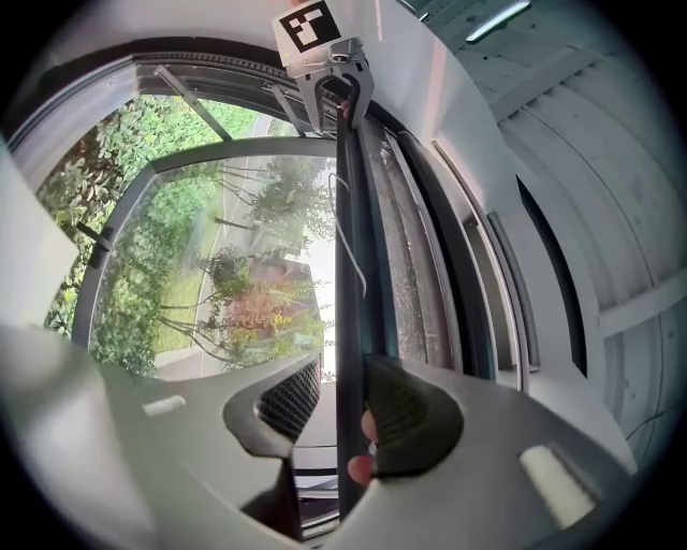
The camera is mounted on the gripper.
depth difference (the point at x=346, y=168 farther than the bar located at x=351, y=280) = 3.3 centimetres
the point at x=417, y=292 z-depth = 18.0 centimetres
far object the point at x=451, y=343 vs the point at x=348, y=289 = The point at x=451, y=343
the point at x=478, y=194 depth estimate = 53.9 centimetres
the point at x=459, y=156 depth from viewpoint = 39.8 centimetres
